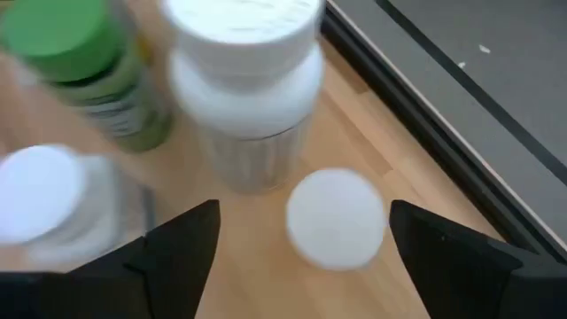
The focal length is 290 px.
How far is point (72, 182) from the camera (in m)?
0.117
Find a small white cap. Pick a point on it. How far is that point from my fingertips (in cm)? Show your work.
Where the fingertips would meet: at (309, 209), depth: about 10.9 cm
Small white cap: at (334, 217), depth: about 12.8 cm
Ahead = object depth - fingertip depth = 12.8 - 10.9 = 1.9 cm
Right of the fingertips: about 1.3 cm
Down from the fingertips: about 0.7 cm
Straight-line distance = sqrt(ahead^2 + right^2 + down^2) = sqrt(1.9^2 + 1.3^2 + 0.7^2) = 2.4 cm
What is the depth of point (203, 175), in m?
0.206
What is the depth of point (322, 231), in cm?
12.5
